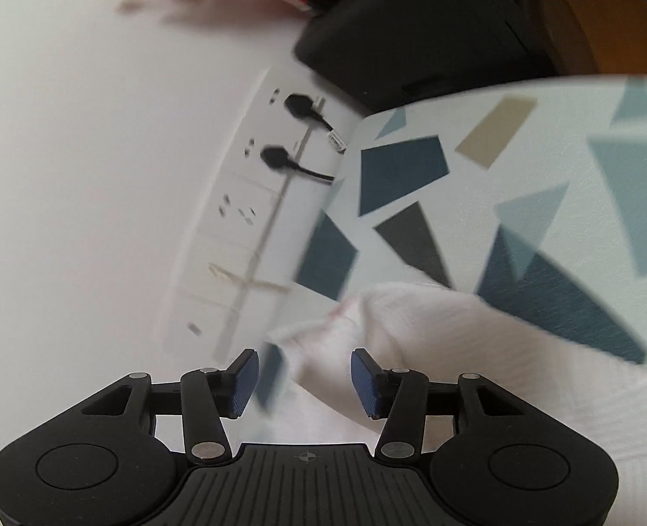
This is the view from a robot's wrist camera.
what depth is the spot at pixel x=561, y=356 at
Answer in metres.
~0.149 metres

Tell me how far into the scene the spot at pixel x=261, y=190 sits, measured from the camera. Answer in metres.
~0.400 metres

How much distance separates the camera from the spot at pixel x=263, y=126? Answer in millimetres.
~385 millimetres

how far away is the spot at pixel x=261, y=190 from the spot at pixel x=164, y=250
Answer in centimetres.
~14.3 centimetres

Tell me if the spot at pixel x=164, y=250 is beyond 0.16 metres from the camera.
Yes

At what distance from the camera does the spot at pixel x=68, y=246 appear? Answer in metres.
~0.308 metres

